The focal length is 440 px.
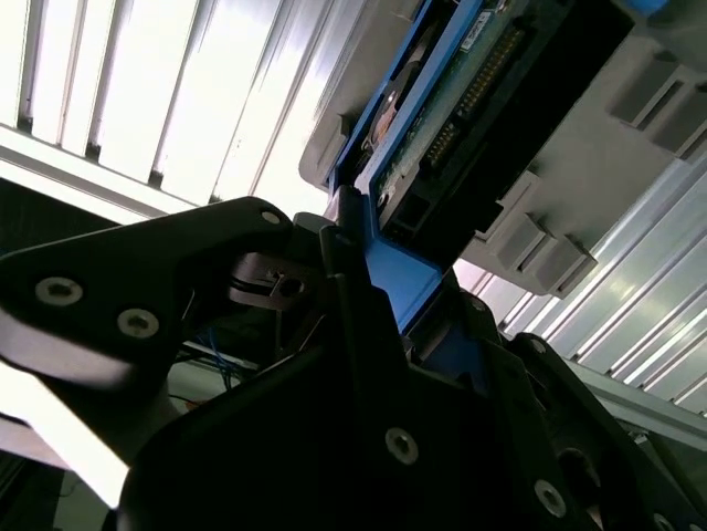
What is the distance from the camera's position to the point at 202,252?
0.294 ft

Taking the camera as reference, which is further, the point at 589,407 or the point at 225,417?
the point at 589,407

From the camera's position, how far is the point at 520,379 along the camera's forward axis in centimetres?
9.1

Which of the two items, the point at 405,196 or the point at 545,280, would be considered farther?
the point at 545,280

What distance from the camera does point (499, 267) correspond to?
0.31 m

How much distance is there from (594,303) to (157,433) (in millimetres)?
353

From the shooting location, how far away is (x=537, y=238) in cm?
28.1

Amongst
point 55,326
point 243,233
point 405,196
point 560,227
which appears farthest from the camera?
point 560,227

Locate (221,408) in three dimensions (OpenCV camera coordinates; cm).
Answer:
(-2.0, 2.2, 6.7)

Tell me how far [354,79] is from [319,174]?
59 millimetres

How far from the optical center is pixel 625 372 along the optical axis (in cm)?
38.0

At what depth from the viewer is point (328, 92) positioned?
0.26 metres

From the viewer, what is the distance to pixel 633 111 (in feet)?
0.82

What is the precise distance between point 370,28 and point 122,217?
201mm

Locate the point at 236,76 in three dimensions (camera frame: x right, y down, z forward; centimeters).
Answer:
(-6.7, -10.8, 25.2)

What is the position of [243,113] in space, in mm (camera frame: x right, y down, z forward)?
(-66, -90, 263)

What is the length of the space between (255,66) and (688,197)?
29.6cm

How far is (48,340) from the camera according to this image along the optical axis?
6.2 centimetres

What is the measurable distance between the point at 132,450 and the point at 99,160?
268mm

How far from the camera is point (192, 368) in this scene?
1.28m

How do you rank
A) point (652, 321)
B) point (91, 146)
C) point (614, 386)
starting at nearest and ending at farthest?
point (91, 146) < point (652, 321) < point (614, 386)

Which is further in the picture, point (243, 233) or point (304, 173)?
point (304, 173)
